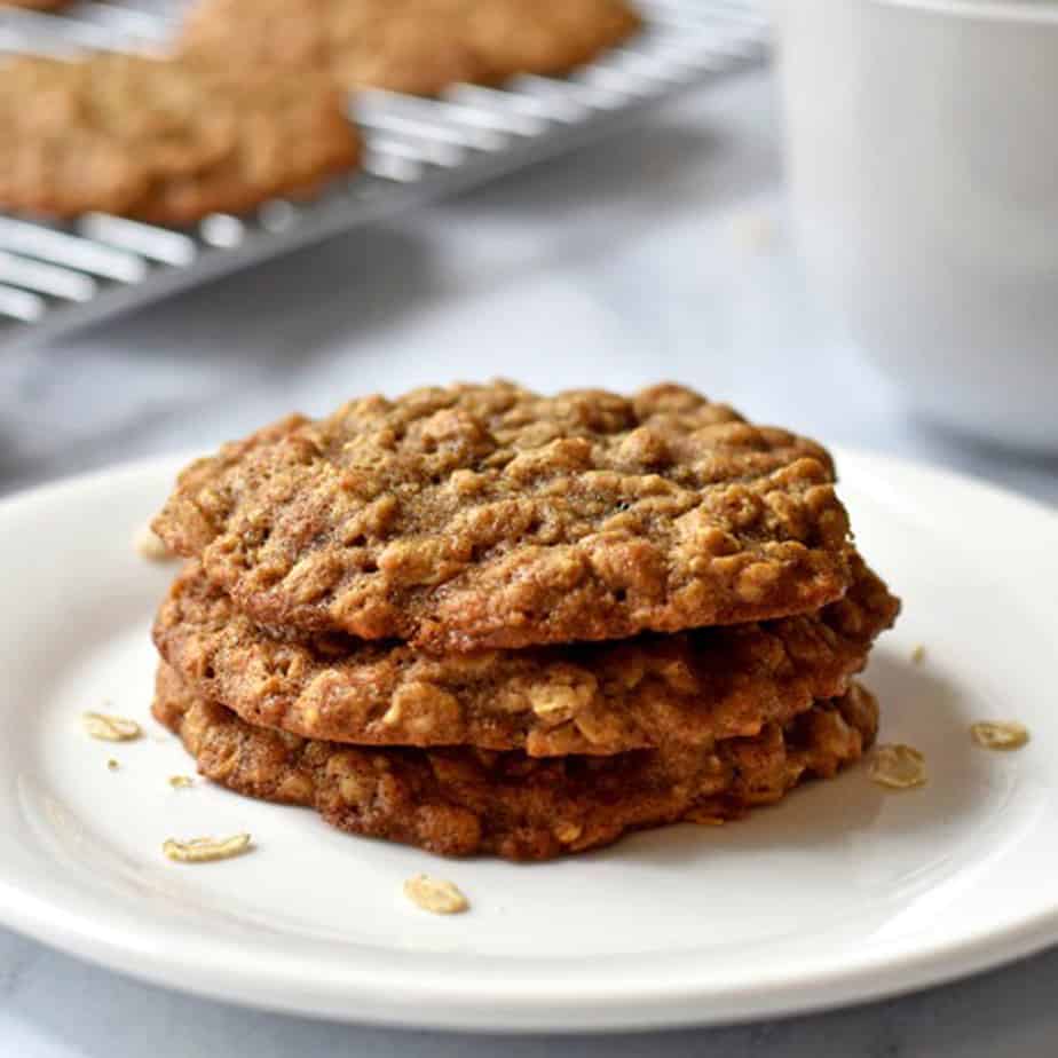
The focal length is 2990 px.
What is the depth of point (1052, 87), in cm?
44.6
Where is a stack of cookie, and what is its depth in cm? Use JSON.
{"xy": [515, 617], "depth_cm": 32.9}
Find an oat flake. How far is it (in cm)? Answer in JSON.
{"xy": [435, 895], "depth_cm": 33.3}
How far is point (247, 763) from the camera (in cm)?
35.3
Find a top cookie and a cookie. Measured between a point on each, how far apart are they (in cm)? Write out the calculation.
Top cookie: at (515, 520), depth ≈ 34.4 cm
Cookie: at (521, 683), depth ≈ 33.5 cm
Offset across the image ≈ 1.8 cm
Depth offset = 34.4 − 33.5 = 0.9 cm
Distance = √(offset across the image² + depth offset²) = √(1.8² + 0.9²) = 2.0 cm
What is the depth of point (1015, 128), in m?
0.453
